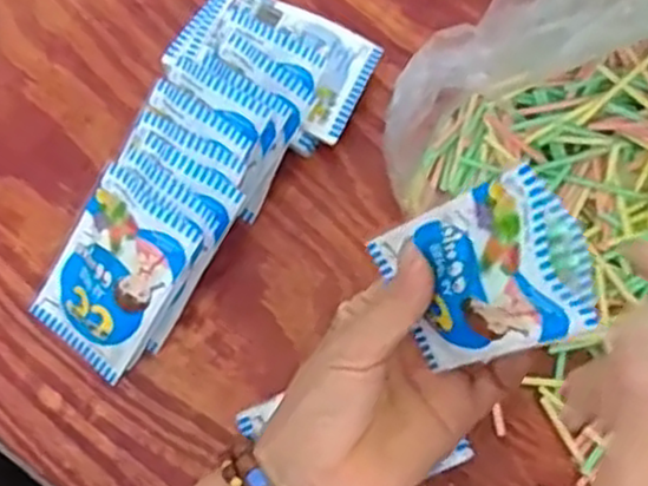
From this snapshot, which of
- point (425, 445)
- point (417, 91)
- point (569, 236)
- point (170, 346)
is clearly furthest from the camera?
point (170, 346)

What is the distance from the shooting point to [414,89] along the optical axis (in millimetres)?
416

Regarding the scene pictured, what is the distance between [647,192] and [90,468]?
0.34m

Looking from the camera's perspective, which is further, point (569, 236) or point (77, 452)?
point (77, 452)

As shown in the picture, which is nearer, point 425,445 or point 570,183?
point 425,445

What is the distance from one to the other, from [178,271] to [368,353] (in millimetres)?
126

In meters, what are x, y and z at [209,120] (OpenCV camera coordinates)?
(-0.062, -0.066, 0.452)

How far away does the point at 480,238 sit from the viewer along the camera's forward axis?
32.1cm

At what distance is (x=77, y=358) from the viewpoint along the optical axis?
459 mm

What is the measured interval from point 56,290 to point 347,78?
20.6 cm

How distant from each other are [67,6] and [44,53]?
3.5 centimetres

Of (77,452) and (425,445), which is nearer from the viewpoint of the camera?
(425,445)

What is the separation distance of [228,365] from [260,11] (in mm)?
209

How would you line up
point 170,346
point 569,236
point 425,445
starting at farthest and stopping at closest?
point 170,346, point 425,445, point 569,236

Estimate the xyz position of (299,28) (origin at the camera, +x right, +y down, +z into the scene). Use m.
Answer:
(-0.015, -0.127, 0.494)

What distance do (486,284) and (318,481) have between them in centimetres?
11.1

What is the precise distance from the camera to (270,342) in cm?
46.4

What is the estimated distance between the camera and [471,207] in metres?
0.32

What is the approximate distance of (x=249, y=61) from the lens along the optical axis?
0.47 meters

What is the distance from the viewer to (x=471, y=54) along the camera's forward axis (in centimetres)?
41.0

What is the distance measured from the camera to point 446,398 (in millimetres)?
373

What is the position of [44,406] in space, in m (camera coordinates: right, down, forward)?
(-0.153, 0.090, 0.453)

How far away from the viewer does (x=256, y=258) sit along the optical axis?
0.48 meters
